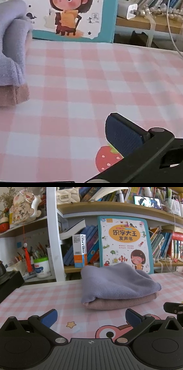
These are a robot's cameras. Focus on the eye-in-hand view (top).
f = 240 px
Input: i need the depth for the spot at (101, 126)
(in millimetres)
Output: About 236 mm.
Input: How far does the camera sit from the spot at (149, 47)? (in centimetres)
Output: About 44.1 cm.
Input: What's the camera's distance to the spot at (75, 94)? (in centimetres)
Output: About 27.4 cm.
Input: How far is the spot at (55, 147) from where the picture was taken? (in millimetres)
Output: About 200 mm.
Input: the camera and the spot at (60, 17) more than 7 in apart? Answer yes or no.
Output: Yes.
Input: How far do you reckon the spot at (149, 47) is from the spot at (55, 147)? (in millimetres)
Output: About 305 mm.
